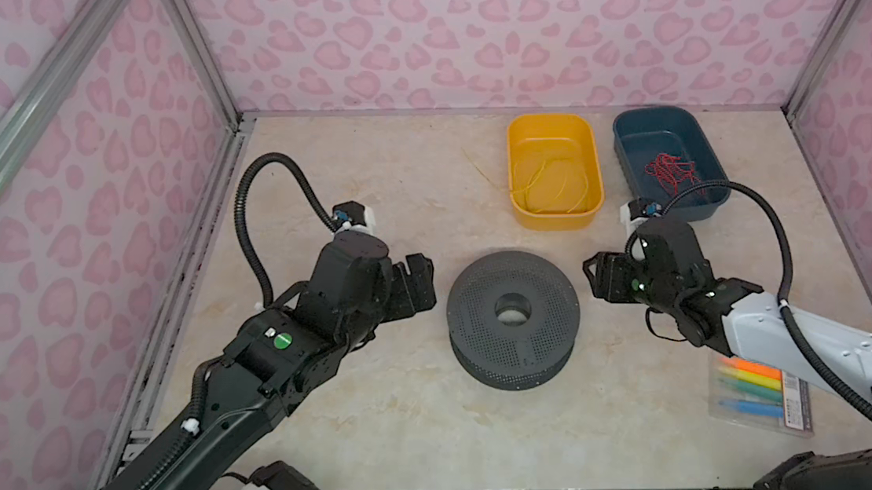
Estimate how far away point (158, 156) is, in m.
1.021
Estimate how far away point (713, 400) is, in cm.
85.0
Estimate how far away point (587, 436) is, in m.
0.826
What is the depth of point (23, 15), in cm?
72.9
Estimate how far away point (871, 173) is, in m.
1.047
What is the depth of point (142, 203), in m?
0.972
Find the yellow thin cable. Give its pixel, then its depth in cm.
(541, 207), 101.0 cm
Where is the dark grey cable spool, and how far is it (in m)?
(496, 354), 0.834 m
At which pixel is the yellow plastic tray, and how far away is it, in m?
(555, 173), 1.086 m
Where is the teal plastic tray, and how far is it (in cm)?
(664, 155), 109.1 cm
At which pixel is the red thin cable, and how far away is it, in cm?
(674, 173), 110.0 cm
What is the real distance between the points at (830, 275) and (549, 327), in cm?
51.4
